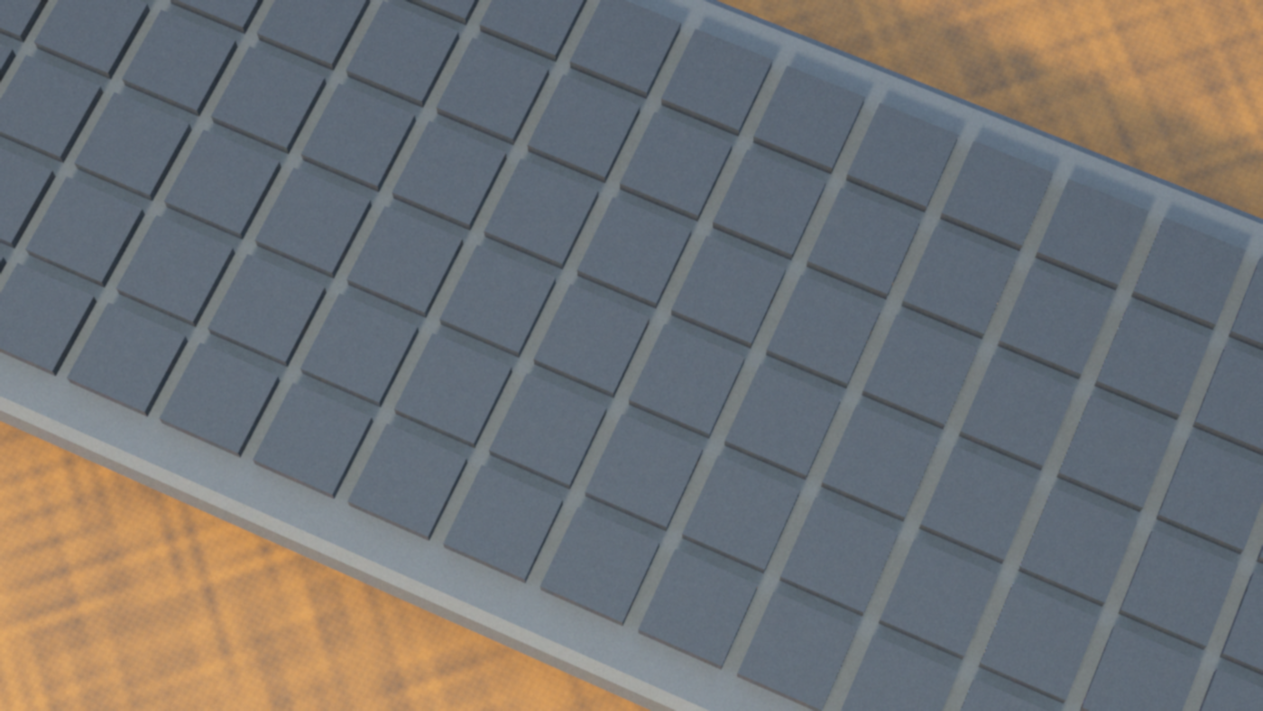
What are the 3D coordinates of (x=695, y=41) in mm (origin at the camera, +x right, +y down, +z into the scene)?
(12, -60, 483)

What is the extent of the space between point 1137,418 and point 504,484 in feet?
0.376

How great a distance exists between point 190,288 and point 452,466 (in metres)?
0.060

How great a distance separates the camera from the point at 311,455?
1.498 ft

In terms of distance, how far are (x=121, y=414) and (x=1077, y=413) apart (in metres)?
0.174

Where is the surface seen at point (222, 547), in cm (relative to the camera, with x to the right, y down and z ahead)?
(-7.6, 3.5, 46.9)

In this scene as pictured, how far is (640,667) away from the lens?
44.7 centimetres

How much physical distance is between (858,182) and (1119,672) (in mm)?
103

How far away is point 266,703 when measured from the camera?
0.459 meters

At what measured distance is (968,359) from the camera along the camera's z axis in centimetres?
46.2

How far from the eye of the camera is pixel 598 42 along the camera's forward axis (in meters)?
0.483

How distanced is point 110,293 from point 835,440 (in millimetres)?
137

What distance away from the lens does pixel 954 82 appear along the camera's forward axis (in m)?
0.499

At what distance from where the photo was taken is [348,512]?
45.6 centimetres

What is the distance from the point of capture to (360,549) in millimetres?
454

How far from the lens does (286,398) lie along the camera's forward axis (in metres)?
0.460

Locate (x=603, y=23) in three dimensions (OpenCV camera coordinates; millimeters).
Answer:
(-5, -63, 484)

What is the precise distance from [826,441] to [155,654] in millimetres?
128
